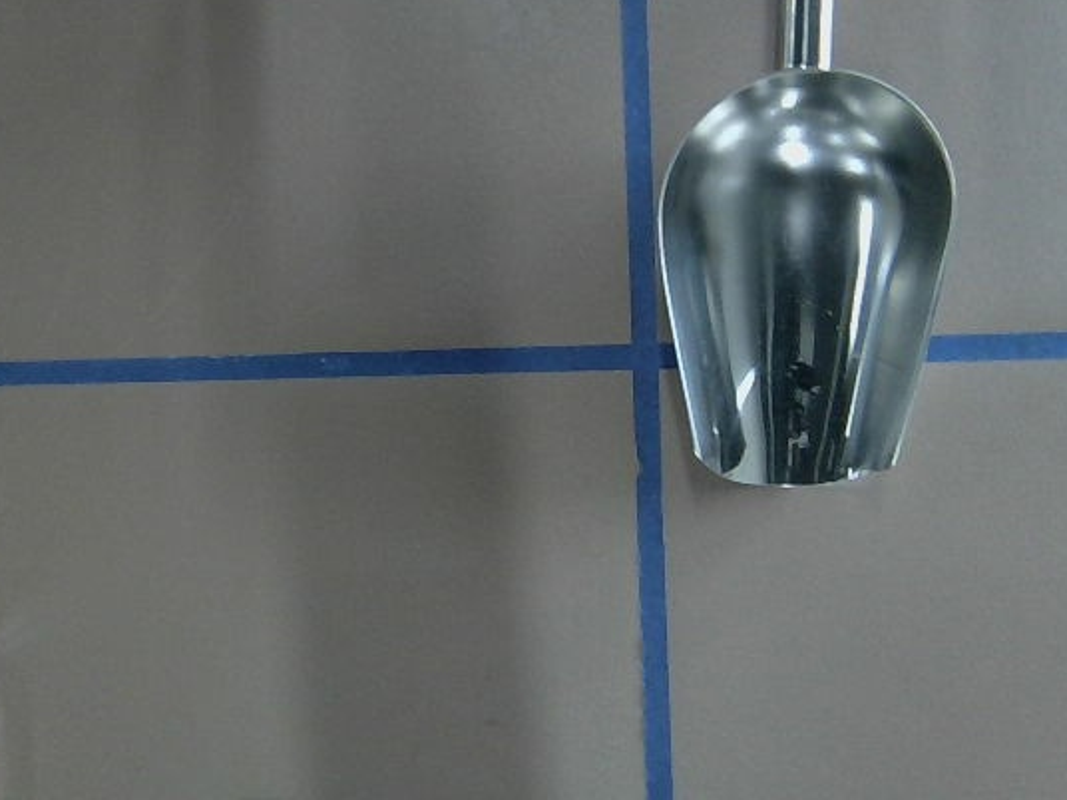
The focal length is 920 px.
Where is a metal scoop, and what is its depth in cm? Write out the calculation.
Location: (809, 192)
Edges: (683, 146), (952, 191)
Span in the image = sqrt((952 - 683)**2 + (191 - 146)**2) = 273 px
Real span ~ 9.6 cm
Depth = focal length * real span / span in the image = 920 * 9.6 / 273 = 32.4 cm
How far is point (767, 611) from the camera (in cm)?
34.5
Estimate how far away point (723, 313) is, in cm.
33.0
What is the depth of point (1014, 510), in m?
0.337
